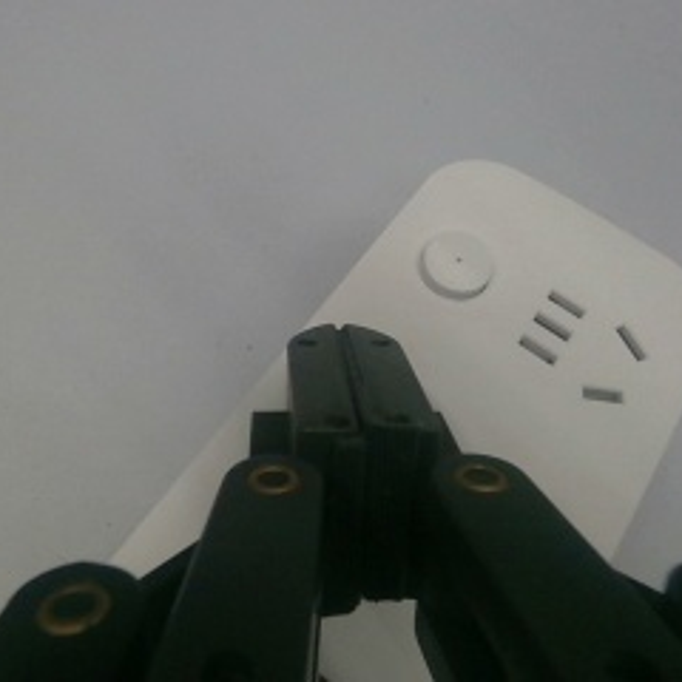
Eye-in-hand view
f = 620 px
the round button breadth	1.4 cm
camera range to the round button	12.5 cm
